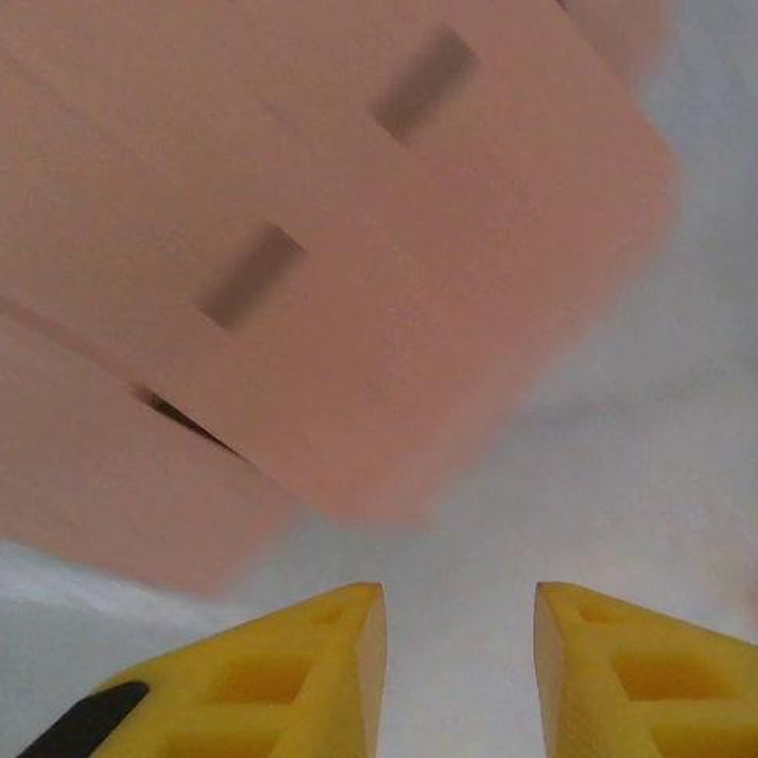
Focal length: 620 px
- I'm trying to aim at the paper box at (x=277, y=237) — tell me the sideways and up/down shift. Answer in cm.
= 3.4 left / 4.6 up
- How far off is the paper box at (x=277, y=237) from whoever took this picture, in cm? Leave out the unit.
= 11.4
